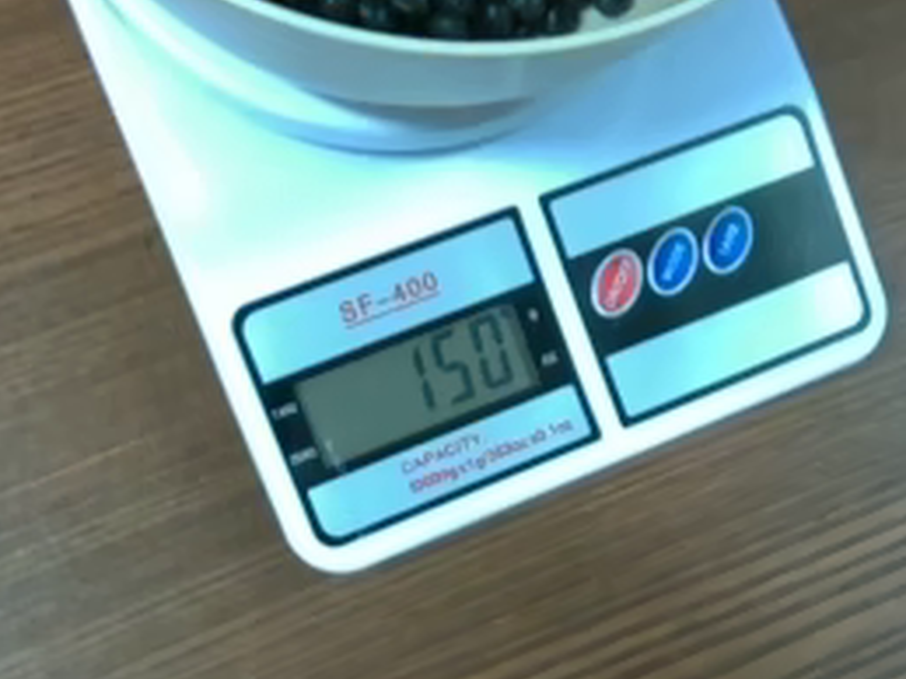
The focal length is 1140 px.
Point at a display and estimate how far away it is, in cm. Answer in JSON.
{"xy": [446, 372], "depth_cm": 25.1}
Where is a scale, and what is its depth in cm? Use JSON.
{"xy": [515, 288], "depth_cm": 25.4}
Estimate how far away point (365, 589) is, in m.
0.264
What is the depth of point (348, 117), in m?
0.230
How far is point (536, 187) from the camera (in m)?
0.253
